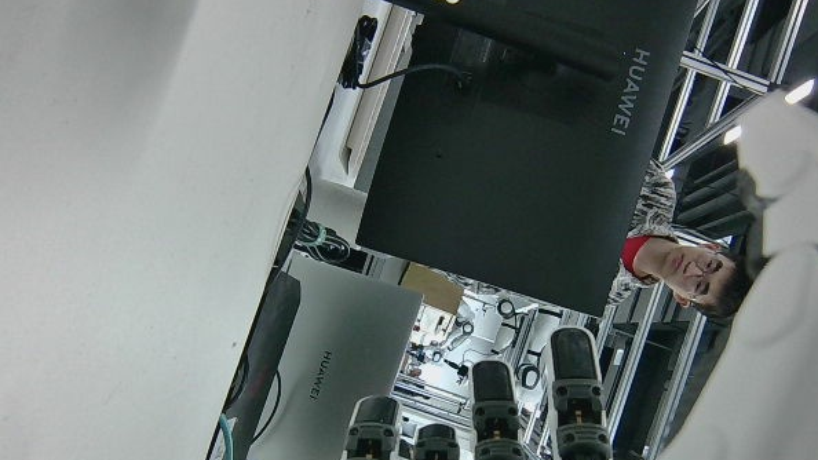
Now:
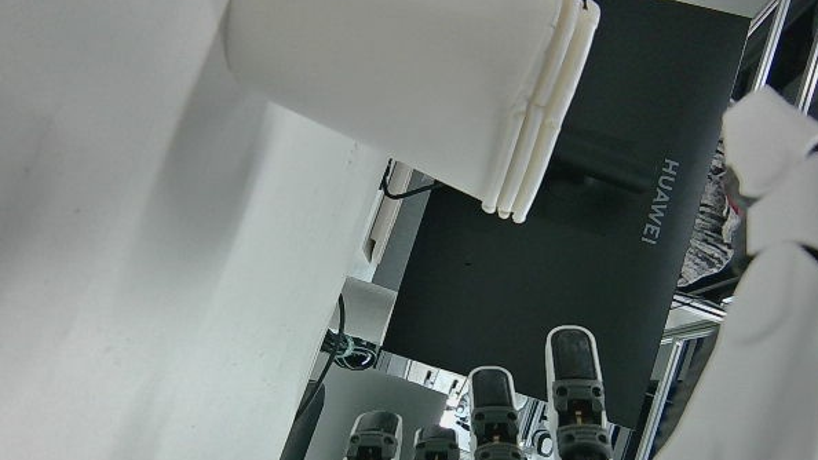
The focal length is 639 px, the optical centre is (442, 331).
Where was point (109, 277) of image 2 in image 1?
[48, 23]
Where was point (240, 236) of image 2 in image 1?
[187, 42]
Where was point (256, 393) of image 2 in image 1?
[219, 236]
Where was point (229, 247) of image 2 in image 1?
[176, 49]
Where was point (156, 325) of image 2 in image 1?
[102, 103]
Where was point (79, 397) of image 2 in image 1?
[26, 144]
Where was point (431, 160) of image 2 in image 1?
out of view
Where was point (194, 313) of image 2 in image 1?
[143, 108]
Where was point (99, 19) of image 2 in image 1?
out of view
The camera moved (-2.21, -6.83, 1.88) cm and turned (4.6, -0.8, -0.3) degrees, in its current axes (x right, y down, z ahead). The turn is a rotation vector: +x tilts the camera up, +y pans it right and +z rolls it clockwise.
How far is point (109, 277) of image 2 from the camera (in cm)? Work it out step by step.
In image 1: (48, 23)
Lens distortion: small
Corrected for the turn = (48, 23) rotated by (-4.6, 0.8, 0.3) degrees = (75, 84)
Parallax in y = 84 - 277 = -193 px
Pixels from centre = 84 - 331 = -247 px
Depth = (focal length * move down - pixels from centre * move ahead) / parallax = (639 * (-6.83) - (-247) * 1.88) / (-193) = (-4364.37 - (-464.36)) / (-193) = -3900.01 / (-193) = 20.2 cm
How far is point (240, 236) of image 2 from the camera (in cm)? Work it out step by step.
In image 1: (187, 42)
Lens distortion: small
Corrected for the turn = (187, 42) rotated by (-4.6, 0.8, 0.3) degrees = (207, 102)
Parallax in y = 102 - 236 = -134 px
Pixels from centre = 102 - 331 = -229 px
Depth = (focal length * move down - pixels from centre * move ahead) / parallax = (639 * (-6.83) - (-229) * 1.88) / (-134) = (-4364.37 - (-430.52)) / (-134) = -3933.85 / (-134) = 29.4 cm
